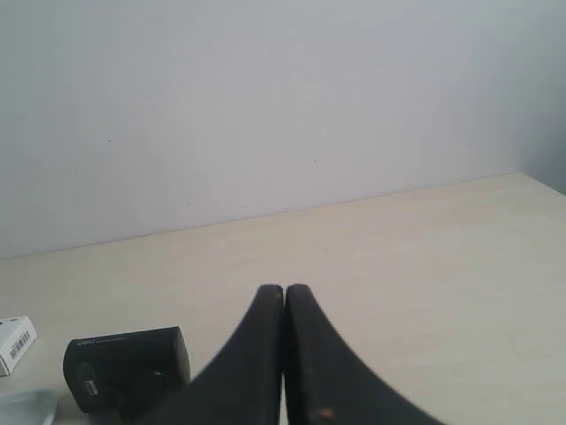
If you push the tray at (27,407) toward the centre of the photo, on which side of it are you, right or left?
left
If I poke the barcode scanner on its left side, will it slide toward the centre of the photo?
yes
